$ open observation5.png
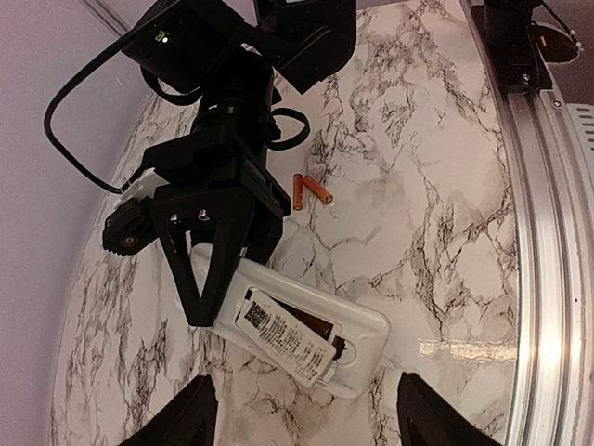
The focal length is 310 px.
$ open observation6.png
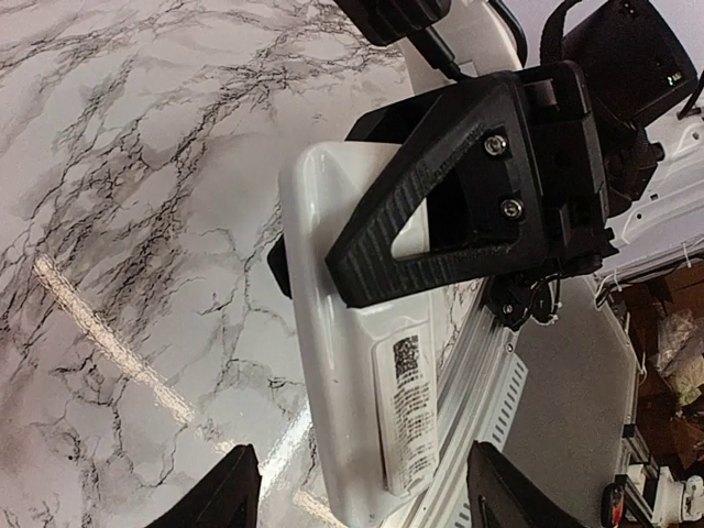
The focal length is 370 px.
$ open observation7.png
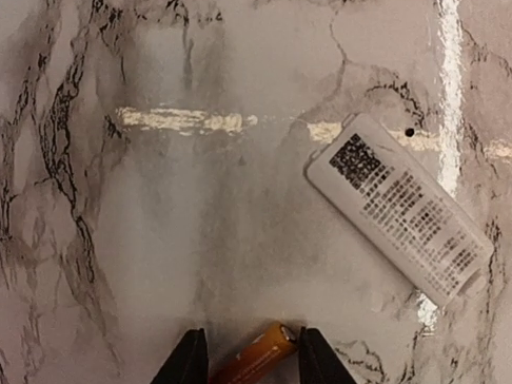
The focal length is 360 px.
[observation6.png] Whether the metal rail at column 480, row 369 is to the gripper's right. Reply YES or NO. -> YES
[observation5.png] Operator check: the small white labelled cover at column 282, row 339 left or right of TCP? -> Left
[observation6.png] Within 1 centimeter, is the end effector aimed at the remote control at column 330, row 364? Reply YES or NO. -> NO
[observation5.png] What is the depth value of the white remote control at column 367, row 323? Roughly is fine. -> Approx. 14 centimeters
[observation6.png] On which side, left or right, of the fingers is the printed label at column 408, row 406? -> Right
